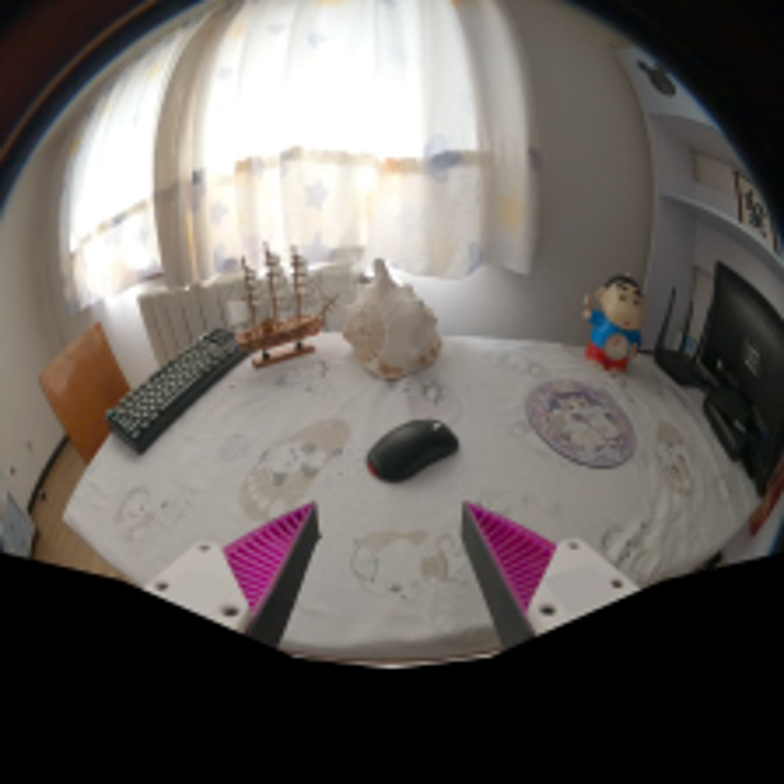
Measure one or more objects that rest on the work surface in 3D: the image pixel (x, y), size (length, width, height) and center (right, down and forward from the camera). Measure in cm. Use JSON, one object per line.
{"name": "black computer mouse", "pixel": [407, 449], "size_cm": [11.7, 5.2, 3.0], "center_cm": [2.7, 7.4, 38.5]}

